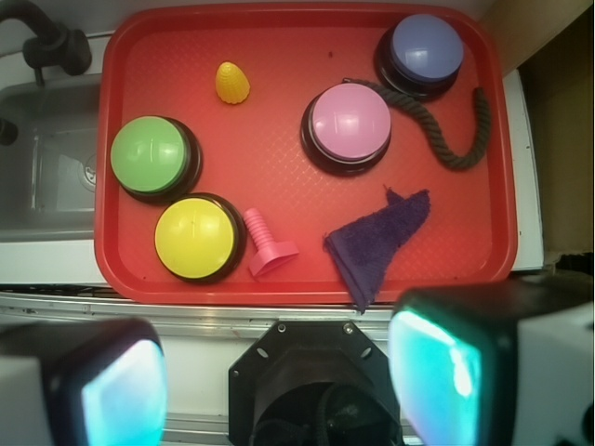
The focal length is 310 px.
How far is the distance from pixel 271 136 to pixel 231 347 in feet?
0.679

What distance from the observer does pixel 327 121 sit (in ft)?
0.882

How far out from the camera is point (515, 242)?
11.51 inches

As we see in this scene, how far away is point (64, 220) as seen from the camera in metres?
0.298

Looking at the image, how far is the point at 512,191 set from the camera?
295mm

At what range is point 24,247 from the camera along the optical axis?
29.5 cm

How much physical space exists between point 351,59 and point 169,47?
189 millimetres

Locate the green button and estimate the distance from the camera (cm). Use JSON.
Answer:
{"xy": [149, 154], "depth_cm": 27.0}

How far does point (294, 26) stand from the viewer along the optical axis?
1.010 feet

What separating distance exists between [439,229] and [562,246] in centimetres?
14.3

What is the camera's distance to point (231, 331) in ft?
0.947

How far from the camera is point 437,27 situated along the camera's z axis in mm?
286

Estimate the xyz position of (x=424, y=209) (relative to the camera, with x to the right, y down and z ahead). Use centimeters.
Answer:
(13.1, -1.7, 28.1)

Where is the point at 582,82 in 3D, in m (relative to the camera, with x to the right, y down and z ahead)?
(0.301, -0.146, 0.265)

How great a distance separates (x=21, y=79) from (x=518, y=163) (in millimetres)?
559
